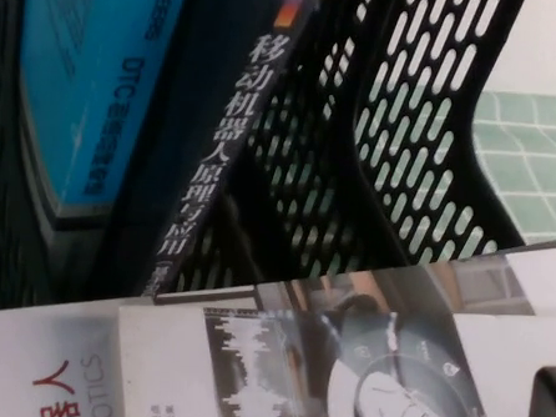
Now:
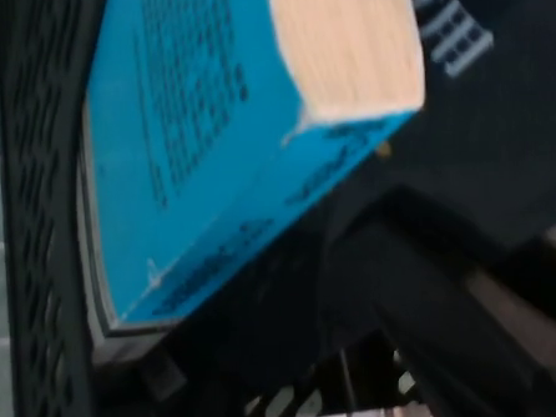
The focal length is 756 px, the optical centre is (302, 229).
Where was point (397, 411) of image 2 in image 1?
[293, 276]
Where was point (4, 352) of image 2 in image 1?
out of view
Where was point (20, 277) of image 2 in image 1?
out of view
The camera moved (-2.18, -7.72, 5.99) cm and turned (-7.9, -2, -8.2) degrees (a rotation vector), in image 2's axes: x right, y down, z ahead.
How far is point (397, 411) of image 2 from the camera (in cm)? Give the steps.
In image 1: (293, 276)
Lens distortion: small
Without the rotation = (293, 276) rotated by (7.9, 2, 8.2) degrees = (320, 172)
Shift in y = 172 - 411 = -239 px
Pixels from centre = 172 - 229 = -57 px
Depth = (focal length * move down - pixels from centre * move ahead) / shift = (756 * (-7.72) - (-57) * 5.99) / (-239) = (-5836.32 - (-341.43)) / (-239) = -5494.89 / (-239) = 23.0 cm
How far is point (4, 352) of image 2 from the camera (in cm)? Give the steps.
In image 1: out of view, so can't triangulate
Depth ≈ 32.6 cm
